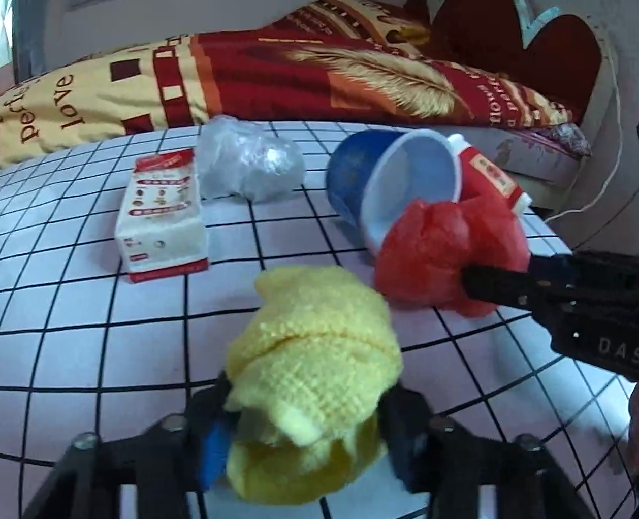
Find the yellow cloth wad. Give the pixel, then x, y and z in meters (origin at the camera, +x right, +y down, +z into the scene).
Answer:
[315, 346], at (-0.001, 0.024, 0.085)

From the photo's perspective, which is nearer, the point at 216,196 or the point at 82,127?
the point at 216,196

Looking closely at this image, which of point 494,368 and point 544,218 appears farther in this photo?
point 544,218

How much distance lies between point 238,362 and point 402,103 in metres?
0.485

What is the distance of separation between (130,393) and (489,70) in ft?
4.656

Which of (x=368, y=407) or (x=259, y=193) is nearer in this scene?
(x=368, y=407)

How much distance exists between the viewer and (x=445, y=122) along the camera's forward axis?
0.499m

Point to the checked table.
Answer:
[36,346]

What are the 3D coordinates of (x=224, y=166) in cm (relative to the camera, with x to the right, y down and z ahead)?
(-6.5, -6.6, 20.3)

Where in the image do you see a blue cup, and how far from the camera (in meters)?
(356, 177), 0.166 meters

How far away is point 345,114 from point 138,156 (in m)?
0.294

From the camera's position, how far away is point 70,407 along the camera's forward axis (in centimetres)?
9.7

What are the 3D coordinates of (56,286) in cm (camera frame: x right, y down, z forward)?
(-16.8, 1.3, 14.6)

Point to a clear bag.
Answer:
[249,162]

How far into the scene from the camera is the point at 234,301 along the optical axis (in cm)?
15.9

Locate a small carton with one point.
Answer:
(163,223)

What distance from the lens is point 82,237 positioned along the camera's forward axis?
0.596ft

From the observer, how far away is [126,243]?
0.456 ft

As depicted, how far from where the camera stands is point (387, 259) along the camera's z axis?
0.152 metres

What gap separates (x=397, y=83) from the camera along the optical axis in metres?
0.445

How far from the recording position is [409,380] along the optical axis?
0.136m

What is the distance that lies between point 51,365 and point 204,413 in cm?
10.8
